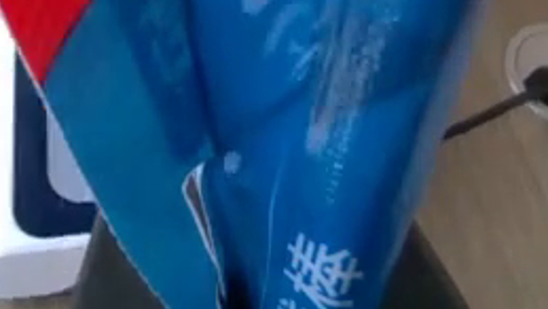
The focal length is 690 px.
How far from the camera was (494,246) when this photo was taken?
0.310 metres

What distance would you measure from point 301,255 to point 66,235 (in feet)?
0.536

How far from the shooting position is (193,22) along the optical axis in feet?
0.196

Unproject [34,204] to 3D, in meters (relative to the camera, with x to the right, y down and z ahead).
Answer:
(-0.074, 0.016, 0.209)

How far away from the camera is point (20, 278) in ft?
0.756

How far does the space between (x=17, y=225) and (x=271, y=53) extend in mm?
173

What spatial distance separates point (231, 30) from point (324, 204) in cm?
1.7

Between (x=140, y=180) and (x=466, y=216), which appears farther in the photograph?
(x=466, y=216)

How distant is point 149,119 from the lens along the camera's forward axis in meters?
0.061

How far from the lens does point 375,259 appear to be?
0.221 feet

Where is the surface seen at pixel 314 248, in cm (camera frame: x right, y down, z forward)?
(0.3, 0.8, 6.6)

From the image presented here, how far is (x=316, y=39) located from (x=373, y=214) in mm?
17

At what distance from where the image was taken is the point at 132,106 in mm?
60

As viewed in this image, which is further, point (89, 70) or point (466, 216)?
point (466, 216)

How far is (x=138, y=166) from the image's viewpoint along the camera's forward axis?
0.064m

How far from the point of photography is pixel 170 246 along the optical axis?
2.73 inches

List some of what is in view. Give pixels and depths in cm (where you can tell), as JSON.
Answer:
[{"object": "scanner", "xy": [43, 197], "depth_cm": 21.0}, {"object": "packet", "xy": [337, 17]}]
